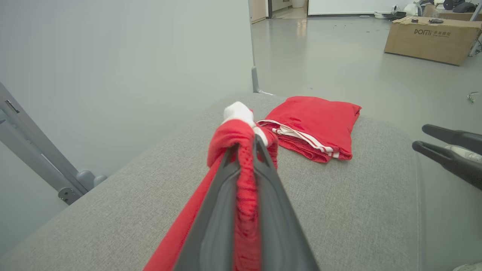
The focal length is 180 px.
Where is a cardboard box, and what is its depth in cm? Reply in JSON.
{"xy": [429, 38], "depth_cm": 135.4}
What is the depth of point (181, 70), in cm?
75.1
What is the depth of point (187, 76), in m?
0.785
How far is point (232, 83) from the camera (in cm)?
104.1
